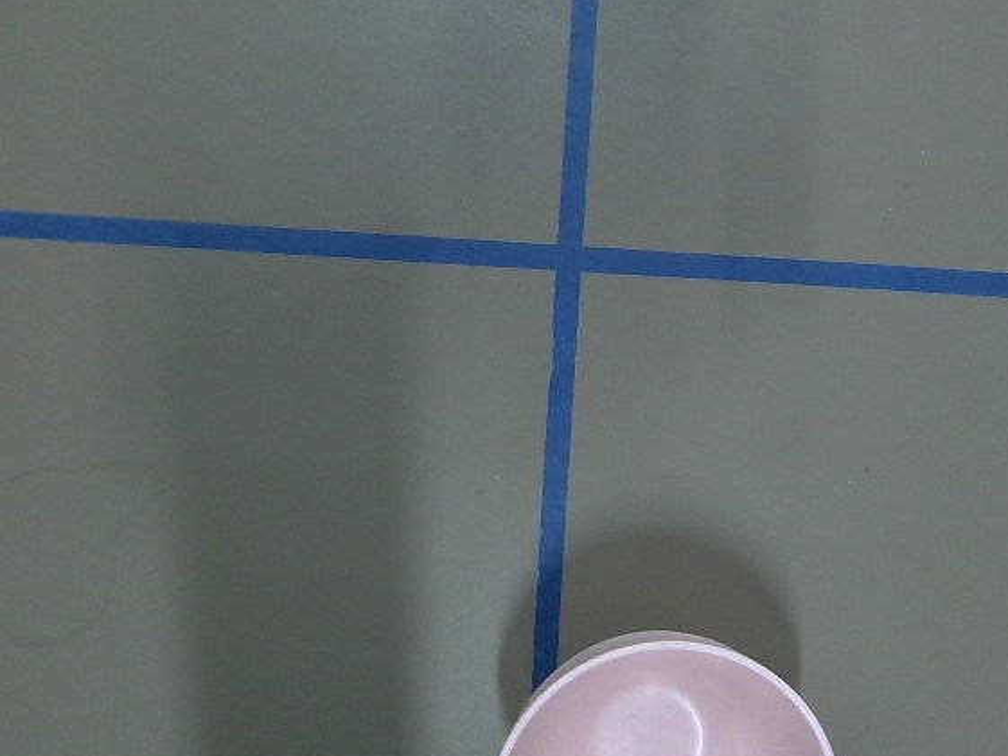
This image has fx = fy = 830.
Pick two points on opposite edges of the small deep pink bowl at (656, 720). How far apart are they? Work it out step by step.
Physical size: about 10.2 cm
Opposite edges: (516, 721), (818, 721)
Size in the image = 818 - 516 = 302 px
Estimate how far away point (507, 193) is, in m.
0.323
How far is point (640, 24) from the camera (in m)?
0.323
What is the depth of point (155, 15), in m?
0.313
